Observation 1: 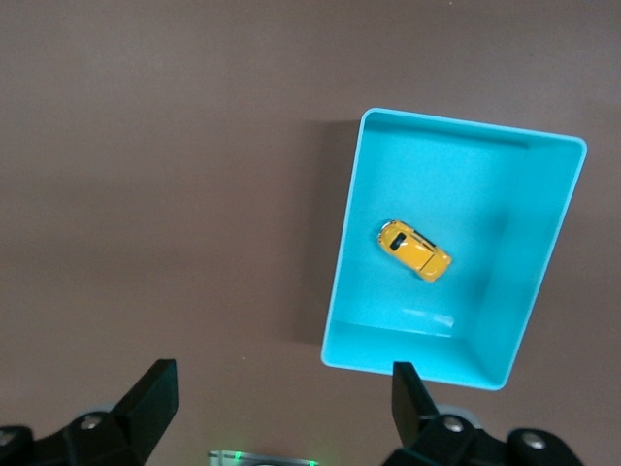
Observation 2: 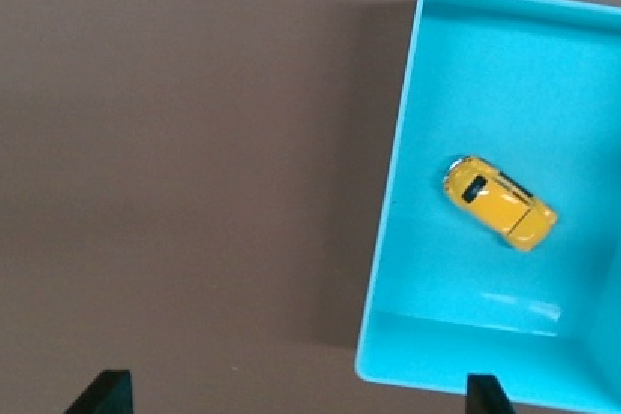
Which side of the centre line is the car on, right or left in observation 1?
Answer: right
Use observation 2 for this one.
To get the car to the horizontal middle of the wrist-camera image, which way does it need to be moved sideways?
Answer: left
